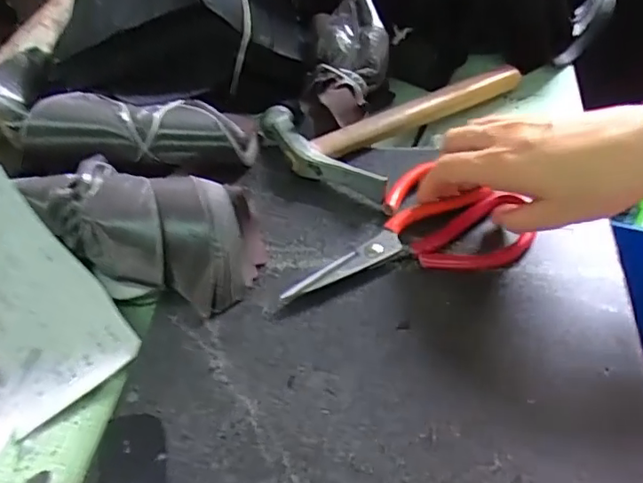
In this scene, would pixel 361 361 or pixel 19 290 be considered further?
pixel 19 290

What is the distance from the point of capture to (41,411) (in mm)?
359

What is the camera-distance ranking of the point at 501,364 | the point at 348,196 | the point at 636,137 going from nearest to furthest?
the point at 636,137 < the point at 501,364 < the point at 348,196

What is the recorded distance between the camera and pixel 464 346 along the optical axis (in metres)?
0.331

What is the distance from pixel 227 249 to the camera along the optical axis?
0.383m

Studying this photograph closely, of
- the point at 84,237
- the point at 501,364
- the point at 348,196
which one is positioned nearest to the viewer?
the point at 501,364

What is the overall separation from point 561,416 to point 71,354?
0.306m

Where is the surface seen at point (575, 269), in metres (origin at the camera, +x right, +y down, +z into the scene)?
(0.165, 0.018, 0.362)

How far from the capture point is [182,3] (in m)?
0.453

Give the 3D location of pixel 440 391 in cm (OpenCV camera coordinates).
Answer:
(6.7, 8.4, 31.4)

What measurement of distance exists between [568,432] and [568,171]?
138mm

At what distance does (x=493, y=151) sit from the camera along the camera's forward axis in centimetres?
33.0

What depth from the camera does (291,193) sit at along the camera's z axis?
43.8 cm

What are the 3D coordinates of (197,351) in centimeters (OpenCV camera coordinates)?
(-7.7, 6.8, 34.8)

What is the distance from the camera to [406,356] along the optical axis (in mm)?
331

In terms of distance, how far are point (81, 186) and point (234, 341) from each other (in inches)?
6.14

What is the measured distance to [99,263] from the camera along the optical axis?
1.262 feet

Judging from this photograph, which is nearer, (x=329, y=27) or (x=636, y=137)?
(x=636, y=137)

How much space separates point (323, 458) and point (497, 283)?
156mm

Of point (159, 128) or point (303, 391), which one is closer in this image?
point (303, 391)

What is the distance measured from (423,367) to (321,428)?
6.8 cm

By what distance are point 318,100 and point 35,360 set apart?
28.0 centimetres

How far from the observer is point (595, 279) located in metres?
0.356
